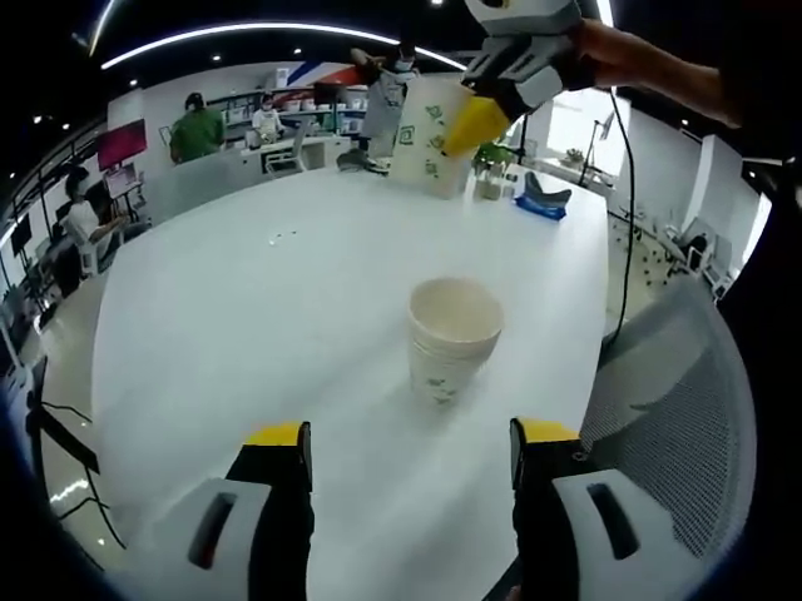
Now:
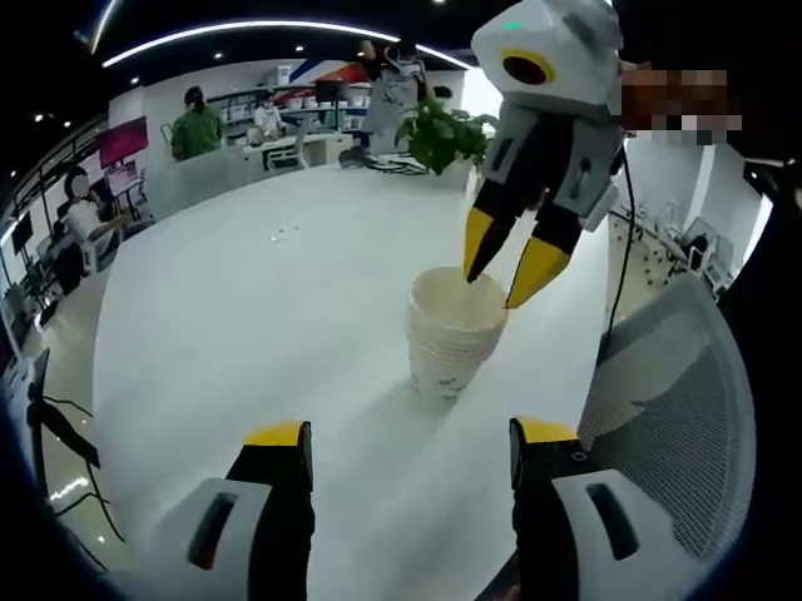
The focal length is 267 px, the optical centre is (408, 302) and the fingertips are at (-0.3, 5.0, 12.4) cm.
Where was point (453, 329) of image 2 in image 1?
[450, 344]
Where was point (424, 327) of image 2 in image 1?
[422, 333]
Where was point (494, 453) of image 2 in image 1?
[494, 454]
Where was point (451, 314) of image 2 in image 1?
[448, 325]
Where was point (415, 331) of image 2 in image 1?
[414, 336]
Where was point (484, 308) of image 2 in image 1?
[480, 318]
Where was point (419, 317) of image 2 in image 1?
[417, 325]
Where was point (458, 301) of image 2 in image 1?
[454, 312]
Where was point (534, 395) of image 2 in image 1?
[535, 395]
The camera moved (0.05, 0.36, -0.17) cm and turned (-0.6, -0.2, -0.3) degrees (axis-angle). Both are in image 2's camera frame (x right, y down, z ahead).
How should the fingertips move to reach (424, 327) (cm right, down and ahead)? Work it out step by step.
Match in image 1: (422, 333)
Lens distortion: small
With the camera's turn undone = (422, 333) rotated by (0.6, 0.2, 0.3) degrees = (423, 330)
Disparity in y = 330 - 327 = 3 px, too small to triangulate
Depth ≈ 19.0 cm
Right of the camera = (x - centre x) · depth / focal length = (424 - 408) · 19.0 / 267 = 1.1 cm
Down from the camera = (y - centre y) · depth / focal length = (327 - 302) · 19.0 / 267 = 1.8 cm
From the fingertips = (right, down, depth) - fingertips = (1.1, 1.8, 19.0) - (-0.3, 5.0, 12.4) = (1.4, -3.2, 6.6) cm
Would the fingertips close on that exact spot? no
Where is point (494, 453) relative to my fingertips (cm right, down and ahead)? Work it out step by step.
Match in image 1: (494, 454)
Lens distortion: too large to triangulate
Depth ≈ 20.4 cm
Right of the camera ≈ 7.7 cm
Down from the camera ≈ 13.7 cm
From the fingertips = (right, down, depth) - fingertips = (7.7, 13.7, 20.4) - (-0.3, 5.0, 12.4) = (8.0, 8.7, 8.0) cm
Would the fingertips close on that exact spot? no
